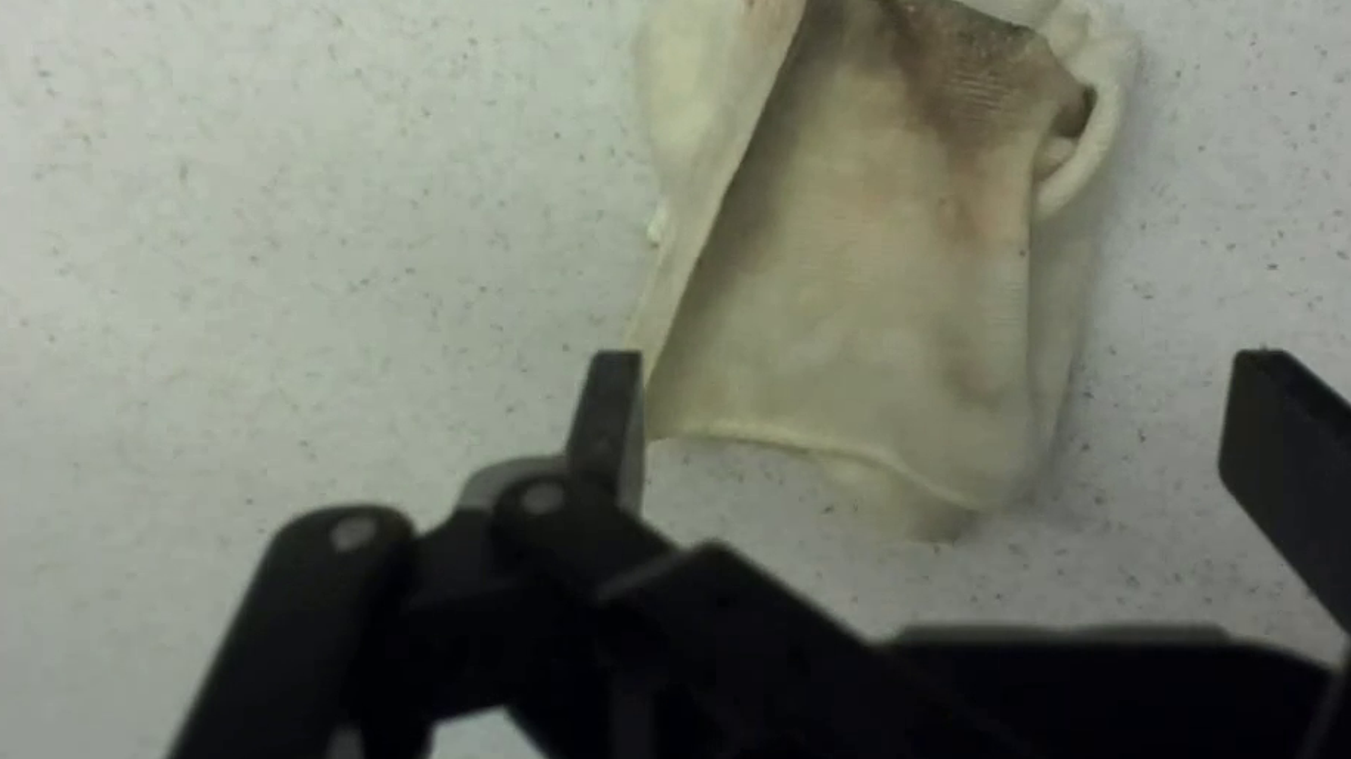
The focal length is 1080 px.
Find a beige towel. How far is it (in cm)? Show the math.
Position in the image: (883, 77)
Edge pixels: (657, 164), (1092, 256)
Span in pixels = sqrt((1092 - 657)^2 + (256 - 164)^2) = 445 px
Actual span ≈ 12.3 cm
Depth = focal length * actual span / span in pixels = 1080 * 12.3 / 445 = 29.9 cm
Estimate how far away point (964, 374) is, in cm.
29.0
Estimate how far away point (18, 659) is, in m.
0.381
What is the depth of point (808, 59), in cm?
28.7
